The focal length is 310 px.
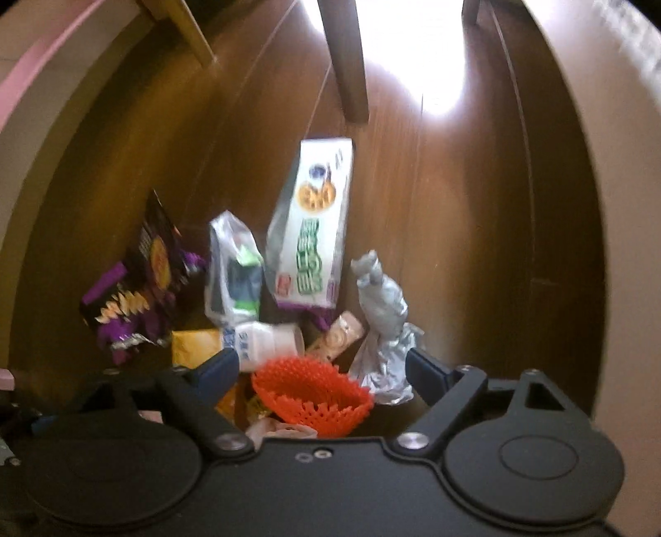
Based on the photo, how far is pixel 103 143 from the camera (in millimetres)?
453

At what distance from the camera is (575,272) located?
251mm

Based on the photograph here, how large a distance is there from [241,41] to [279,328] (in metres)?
0.546

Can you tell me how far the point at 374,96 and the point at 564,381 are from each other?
1.339 feet

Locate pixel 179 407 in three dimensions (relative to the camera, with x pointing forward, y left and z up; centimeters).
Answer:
(6.6, 3.7, -3.1)

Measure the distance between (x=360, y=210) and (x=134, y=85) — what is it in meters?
0.627

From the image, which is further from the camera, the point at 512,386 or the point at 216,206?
the point at 216,206

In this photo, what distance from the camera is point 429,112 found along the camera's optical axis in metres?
0.329

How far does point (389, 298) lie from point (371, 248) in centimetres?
6.6

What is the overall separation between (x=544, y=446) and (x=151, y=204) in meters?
0.359

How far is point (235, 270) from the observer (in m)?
0.283

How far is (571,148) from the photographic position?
28.1cm

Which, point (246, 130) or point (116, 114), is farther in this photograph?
point (116, 114)

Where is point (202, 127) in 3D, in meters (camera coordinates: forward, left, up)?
(0.389, 0.183, 0.229)

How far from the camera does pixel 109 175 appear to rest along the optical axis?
0.419 metres

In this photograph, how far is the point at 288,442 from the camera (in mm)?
58

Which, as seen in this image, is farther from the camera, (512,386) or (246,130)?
(246,130)

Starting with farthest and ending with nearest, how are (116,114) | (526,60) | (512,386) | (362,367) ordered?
1. (116,114)
2. (526,60)
3. (362,367)
4. (512,386)

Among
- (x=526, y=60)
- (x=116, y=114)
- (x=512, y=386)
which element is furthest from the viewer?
(x=116, y=114)

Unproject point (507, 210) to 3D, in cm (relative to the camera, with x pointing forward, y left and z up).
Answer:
(28.3, -19.6, 7.7)

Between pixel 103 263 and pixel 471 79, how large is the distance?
600 millimetres

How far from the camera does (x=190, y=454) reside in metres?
0.049

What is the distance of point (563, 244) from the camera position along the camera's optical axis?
261 millimetres
